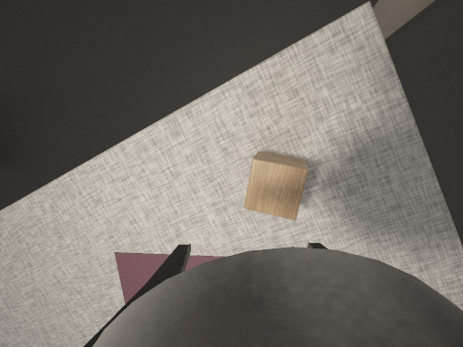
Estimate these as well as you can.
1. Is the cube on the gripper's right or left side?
right
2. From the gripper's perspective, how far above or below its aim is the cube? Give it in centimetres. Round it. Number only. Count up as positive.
1
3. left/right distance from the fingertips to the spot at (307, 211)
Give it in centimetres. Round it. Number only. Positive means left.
-8
